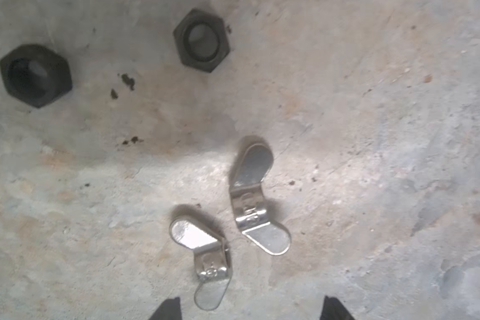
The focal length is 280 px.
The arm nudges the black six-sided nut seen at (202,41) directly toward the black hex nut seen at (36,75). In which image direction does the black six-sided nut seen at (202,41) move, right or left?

left

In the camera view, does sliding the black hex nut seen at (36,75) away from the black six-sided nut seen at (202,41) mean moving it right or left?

left

